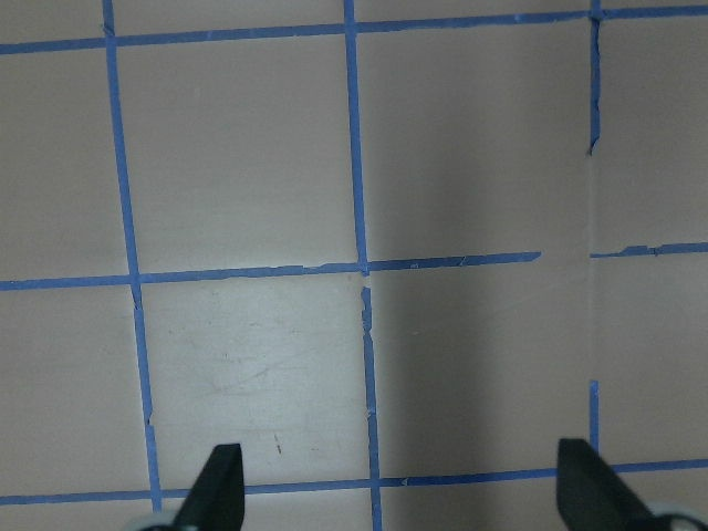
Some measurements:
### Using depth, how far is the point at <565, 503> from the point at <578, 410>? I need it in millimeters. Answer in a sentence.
The distance separating the point at <565, 503> and the point at <578, 410> is roughly 460 mm.

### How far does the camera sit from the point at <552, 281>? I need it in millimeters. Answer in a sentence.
Along the camera's viewing axis, the point at <552, 281> is 538 mm out.

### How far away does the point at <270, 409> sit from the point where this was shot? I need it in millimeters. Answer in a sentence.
As far as I can tell, the point at <270, 409> is 553 mm from the camera.

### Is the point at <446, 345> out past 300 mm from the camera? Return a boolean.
True

